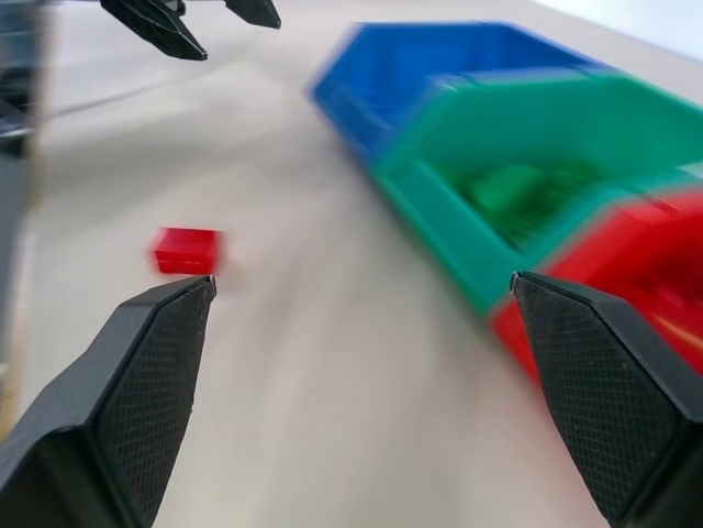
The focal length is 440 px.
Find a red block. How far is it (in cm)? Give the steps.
Pixel: (189, 252)
Endpoints: (153, 249), (220, 253)
Apparent size = √((220 − 153)² + (253 − 249)²) = 67 px
True size ≈ 3.2 cm
Depth = focal length × true size / apparent size = 440 × 3.2 / 67 = 21.0 cm
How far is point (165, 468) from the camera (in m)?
0.072
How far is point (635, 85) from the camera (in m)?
0.254
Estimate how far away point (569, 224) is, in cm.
17.0
